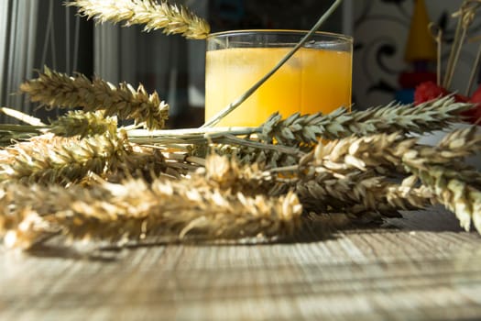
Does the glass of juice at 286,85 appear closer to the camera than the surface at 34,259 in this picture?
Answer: nope
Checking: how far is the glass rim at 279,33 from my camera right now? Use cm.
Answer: Estimated at 47.6 cm.
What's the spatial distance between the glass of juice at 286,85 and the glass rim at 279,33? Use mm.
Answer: roughly 29 mm
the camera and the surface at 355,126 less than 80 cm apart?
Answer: yep
